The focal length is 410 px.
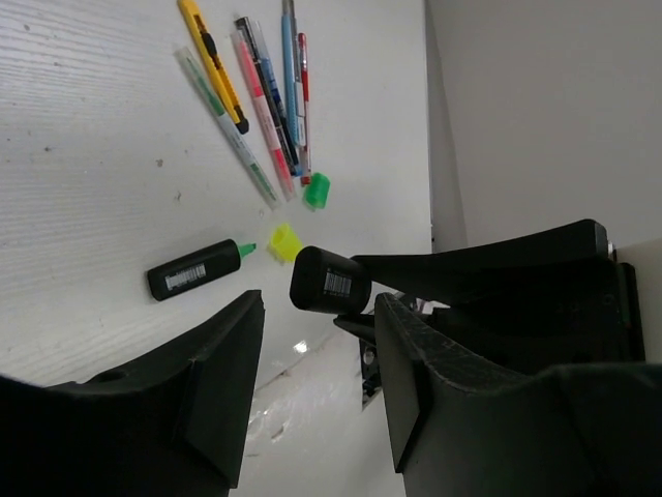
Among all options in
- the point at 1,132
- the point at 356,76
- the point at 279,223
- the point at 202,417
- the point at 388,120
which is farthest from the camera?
the point at 388,120

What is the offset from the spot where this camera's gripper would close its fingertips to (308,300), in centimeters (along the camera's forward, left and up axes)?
(1.1, 0.4, -0.2)

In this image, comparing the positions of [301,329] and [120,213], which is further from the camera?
[301,329]

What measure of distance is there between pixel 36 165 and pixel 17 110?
0.093 feet

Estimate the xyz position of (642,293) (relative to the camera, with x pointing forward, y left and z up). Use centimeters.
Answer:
(17.2, -13.2, -1.7)

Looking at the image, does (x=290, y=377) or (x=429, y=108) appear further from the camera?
(x=429, y=108)

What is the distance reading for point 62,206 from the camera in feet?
0.755

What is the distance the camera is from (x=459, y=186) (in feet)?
2.720

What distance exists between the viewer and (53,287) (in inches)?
8.96

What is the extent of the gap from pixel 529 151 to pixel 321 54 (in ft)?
1.614

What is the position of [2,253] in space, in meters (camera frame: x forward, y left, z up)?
(0.207, 0.171, 0.001)

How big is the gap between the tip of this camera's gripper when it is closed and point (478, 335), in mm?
83

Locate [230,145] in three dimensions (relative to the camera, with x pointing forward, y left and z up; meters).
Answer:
(0.337, 0.087, 0.091)

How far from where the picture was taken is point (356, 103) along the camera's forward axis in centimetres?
51.7

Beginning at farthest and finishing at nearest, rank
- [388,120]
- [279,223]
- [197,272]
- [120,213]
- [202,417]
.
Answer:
[388,120], [279,223], [197,272], [120,213], [202,417]

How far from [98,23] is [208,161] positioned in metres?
0.110

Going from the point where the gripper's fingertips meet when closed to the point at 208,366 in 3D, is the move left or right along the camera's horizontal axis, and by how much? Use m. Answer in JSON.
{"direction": "left", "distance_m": 0.021}

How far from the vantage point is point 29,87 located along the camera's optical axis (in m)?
0.214

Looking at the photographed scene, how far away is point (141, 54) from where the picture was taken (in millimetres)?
267

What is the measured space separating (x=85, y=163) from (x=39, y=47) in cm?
6.3

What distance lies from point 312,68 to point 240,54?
4.42 inches

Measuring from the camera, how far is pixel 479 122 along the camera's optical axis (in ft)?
2.576

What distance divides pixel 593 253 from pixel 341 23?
42.7 cm

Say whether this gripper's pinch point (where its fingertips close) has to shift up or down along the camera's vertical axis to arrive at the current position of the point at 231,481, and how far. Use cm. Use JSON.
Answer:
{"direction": "down", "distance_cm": 4.2}

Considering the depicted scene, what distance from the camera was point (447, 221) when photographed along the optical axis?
854mm

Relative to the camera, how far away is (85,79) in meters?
0.238

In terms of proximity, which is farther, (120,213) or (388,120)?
(388,120)
